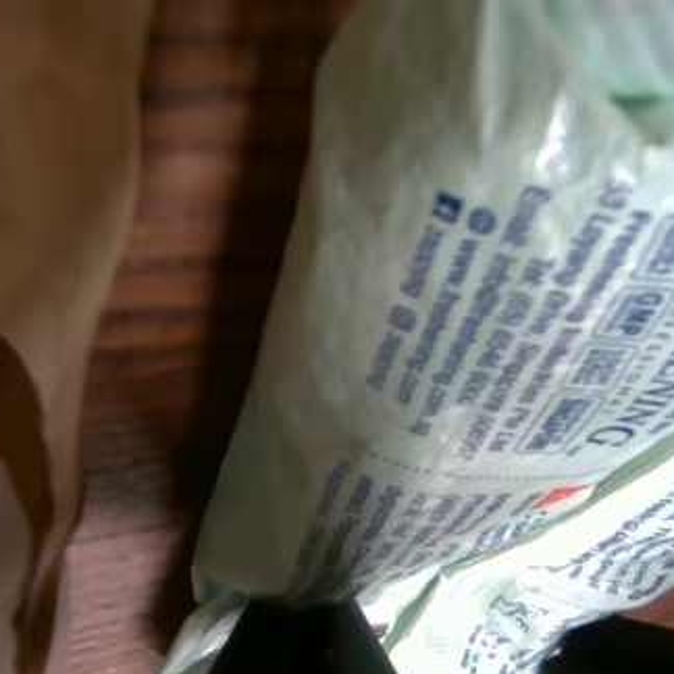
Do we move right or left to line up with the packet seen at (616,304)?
Right.
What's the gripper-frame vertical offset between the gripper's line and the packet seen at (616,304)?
Up by 0.05 meters.
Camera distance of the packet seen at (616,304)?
About 0.05 meters.
